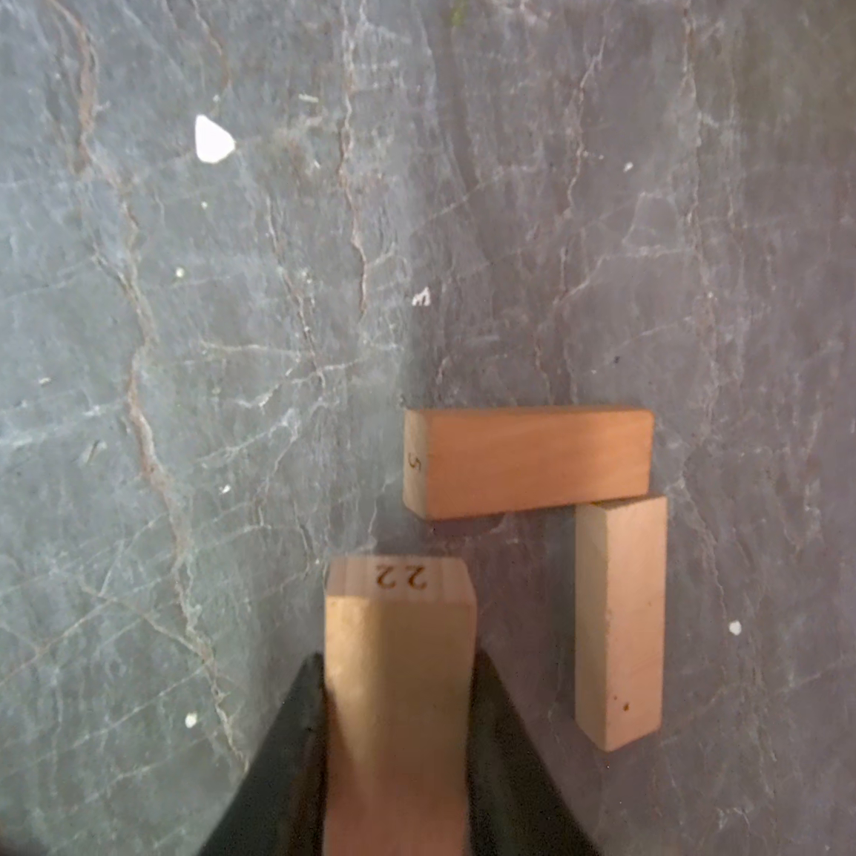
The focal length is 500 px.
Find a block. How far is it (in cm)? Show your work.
Position in the image: (487, 458)
Opposite edges: (527, 408), (529, 508)
Size in pixels = sqrt((529 - 527)^2 + (508 - 408)^2) = 100 px
True size ≈ 2.6 cm
Depth = focal length * true size / size in pixels = 500 * 2.6 / 100 = 13.0 cm
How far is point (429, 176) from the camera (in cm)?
13.3
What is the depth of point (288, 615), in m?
0.130
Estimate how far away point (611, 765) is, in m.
0.182
